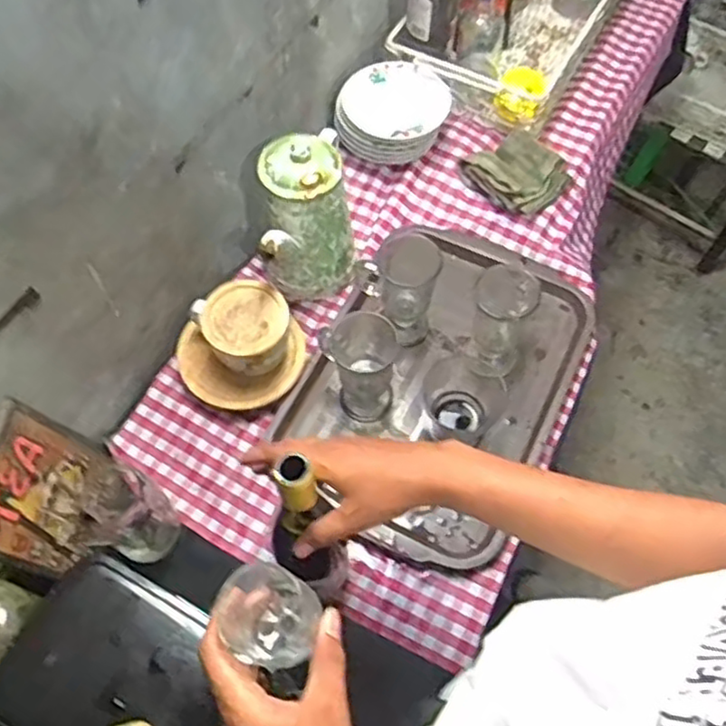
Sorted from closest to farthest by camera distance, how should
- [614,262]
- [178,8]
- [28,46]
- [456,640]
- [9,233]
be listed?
[28,46], [9,233], [178,8], [456,640], [614,262]

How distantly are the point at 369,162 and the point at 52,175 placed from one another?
0.52 meters

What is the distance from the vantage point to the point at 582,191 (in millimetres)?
1050

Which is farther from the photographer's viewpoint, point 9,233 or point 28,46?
point 9,233

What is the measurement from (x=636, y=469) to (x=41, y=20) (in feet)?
4.98

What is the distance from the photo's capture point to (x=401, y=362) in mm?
917

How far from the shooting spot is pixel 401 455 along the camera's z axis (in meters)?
0.55

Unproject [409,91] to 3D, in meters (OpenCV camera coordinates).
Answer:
(0.067, -0.389, 1.011)

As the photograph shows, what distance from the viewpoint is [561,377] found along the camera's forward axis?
36.26 inches

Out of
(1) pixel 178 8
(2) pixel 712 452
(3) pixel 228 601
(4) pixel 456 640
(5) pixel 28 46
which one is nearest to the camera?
(3) pixel 228 601

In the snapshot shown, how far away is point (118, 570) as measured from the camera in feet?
1.80

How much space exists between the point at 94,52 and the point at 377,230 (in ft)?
1.59

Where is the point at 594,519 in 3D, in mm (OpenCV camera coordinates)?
(163, 110, 498)

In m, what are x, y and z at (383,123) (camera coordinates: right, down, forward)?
(0.029, -0.336, 0.987)

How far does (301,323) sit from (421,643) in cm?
42.3

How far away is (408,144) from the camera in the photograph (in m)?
0.99

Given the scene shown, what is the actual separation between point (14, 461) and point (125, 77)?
0.38m

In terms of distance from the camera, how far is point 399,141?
3.237 ft

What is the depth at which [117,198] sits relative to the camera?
2.340ft

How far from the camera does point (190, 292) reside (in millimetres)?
905

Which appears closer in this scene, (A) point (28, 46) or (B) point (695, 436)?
(A) point (28, 46)

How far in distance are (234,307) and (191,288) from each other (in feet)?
0.34

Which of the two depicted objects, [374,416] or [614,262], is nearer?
[374,416]
